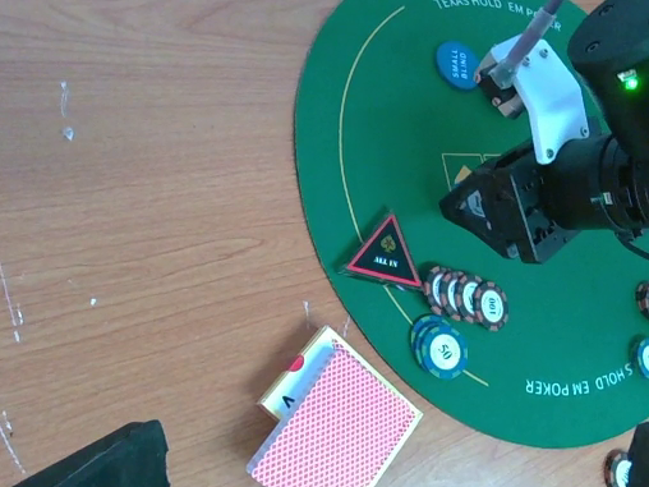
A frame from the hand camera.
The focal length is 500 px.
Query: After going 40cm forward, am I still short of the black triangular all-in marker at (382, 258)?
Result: nope
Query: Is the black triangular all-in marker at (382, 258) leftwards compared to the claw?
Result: yep
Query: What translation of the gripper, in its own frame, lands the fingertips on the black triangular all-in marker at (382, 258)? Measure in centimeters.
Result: 1cm to the left, 7cm down, 27cm forward
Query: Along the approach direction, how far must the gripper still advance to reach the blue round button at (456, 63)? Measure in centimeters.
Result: 43cm
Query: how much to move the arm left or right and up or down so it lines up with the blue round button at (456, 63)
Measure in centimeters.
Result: 5cm to the right, 5cm up
